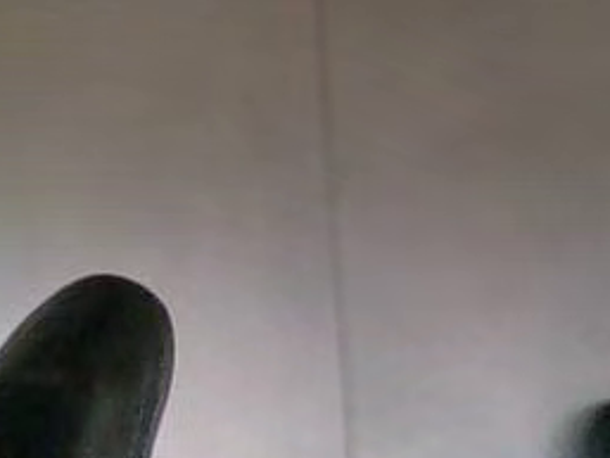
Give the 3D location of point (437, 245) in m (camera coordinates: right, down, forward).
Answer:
(0.079, 0.010, 0.569)

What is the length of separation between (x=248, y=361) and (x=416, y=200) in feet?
0.456

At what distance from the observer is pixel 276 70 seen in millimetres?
585

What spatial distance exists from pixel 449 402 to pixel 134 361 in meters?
0.491

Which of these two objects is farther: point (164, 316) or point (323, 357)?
point (323, 357)

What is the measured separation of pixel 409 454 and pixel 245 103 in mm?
231

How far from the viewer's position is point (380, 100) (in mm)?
577

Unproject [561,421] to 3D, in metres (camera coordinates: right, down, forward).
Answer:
(0.151, 0.113, 0.556)

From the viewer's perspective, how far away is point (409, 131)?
1.884ft

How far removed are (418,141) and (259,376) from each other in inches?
6.65

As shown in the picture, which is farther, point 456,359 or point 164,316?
point 456,359

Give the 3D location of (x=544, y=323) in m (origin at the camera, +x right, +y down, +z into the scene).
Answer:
(0.142, 0.056, 0.560)

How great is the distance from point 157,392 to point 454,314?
0.477 m

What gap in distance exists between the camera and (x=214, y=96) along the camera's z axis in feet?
1.929

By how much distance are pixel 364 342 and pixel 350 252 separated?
0.178 ft

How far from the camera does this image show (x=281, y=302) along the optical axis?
1.892ft

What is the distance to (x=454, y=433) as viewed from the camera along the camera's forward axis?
56.2 centimetres

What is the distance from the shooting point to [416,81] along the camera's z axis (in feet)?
1.888

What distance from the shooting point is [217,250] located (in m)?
0.582

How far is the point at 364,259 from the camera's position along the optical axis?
1.880 ft
